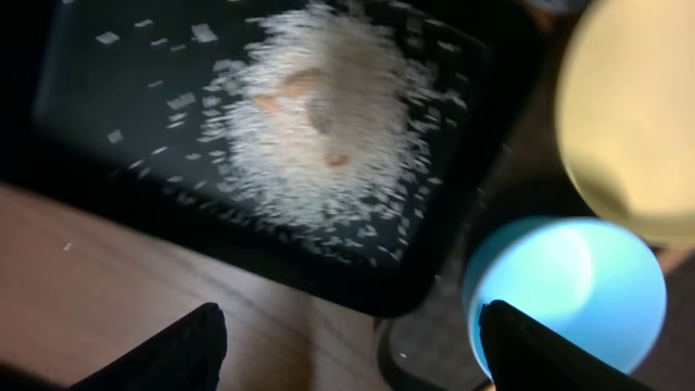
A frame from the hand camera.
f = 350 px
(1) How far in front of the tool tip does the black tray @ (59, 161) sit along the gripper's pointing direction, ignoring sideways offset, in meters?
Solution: Approx. 0.134 meters.
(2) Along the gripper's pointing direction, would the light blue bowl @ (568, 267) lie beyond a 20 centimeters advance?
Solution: No.
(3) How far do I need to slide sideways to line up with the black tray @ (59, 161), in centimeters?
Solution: Maybe 18.2 centimeters to the left.
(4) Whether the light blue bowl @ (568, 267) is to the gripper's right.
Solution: Yes.
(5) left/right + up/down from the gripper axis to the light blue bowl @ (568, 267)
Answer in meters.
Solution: Go 0.158 meters to the right and 0.086 meters down.
